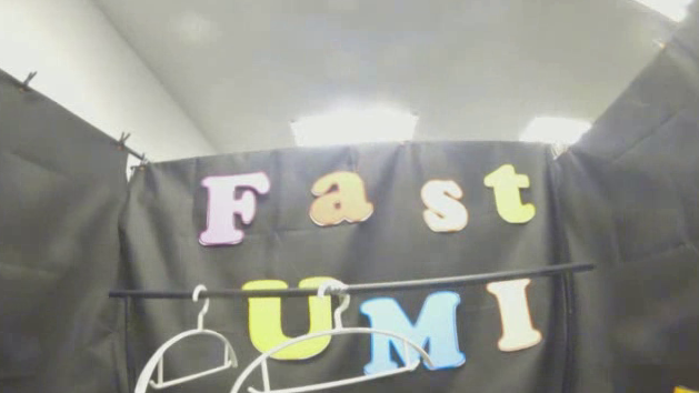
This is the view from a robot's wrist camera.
closer one (pixel (x=99, y=4), pixel (x=389, y=66)) ... pixel (x=99, y=4)
closest to lens, pixel (x=199, y=109) or pixel (x=483, y=309) ... pixel (x=483, y=309)
closer to viewer pixel (x=389, y=154) vs pixel (x=42, y=250) ... pixel (x=42, y=250)
pixel (x=359, y=225) distance from viewpoint (m) ... 1.3
